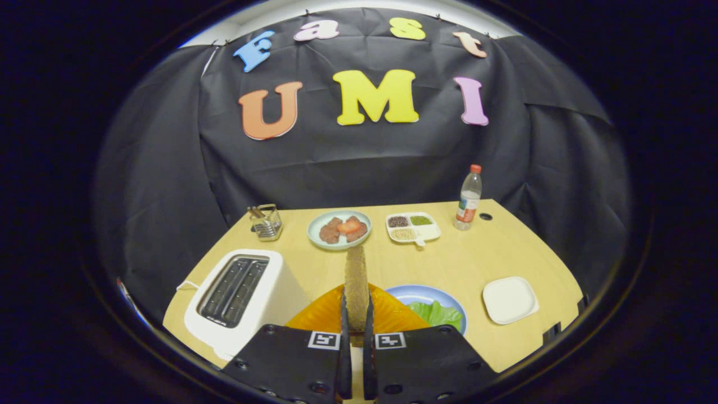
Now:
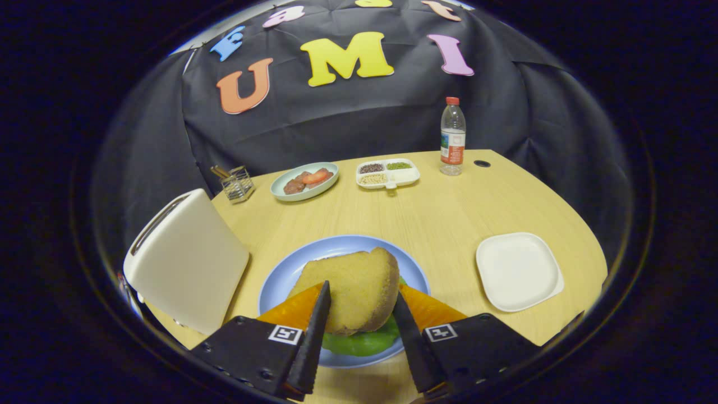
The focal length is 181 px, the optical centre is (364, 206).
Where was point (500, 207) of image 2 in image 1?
[499, 258]
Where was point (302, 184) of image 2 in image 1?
[337, 232]
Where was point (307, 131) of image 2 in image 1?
[332, 172]
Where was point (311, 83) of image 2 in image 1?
[339, 121]
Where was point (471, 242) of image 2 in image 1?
[479, 285]
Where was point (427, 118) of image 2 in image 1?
[442, 168]
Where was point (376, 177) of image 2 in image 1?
[404, 231]
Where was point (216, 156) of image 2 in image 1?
[232, 180]
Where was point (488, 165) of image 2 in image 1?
[490, 218]
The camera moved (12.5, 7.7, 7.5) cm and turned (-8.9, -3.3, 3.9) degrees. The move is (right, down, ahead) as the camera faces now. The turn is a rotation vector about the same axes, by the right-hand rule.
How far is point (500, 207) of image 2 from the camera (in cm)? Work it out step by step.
Match in image 1: (499, 258)
Lens distortion: too large to triangulate
Estimated depth ~ 30.1 cm
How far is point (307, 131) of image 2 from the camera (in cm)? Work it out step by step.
Match in image 1: (332, 172)
Lens distortion: too large to triangulate
Estimated depth ~ 67.0 cm
